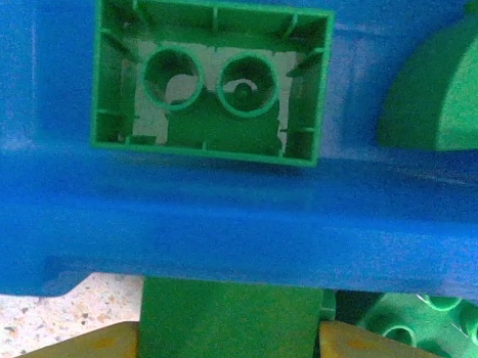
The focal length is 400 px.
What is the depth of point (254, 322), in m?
0.084
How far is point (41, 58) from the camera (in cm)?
10.2
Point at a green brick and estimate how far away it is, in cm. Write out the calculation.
Pixel: (224, 346)
Opposite edges: (139, 340), (311, 352)
Apparent size = √((311 - 139)² + (352 - 340)²) = 172 px
Real size ≈ 3.7 cm
Distance = focal length · real size / apparent size = 400 · 3.7 / 172 = 8.6 cm
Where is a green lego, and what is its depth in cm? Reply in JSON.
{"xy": [472, 90], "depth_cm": 7.6}
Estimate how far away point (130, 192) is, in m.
0.062
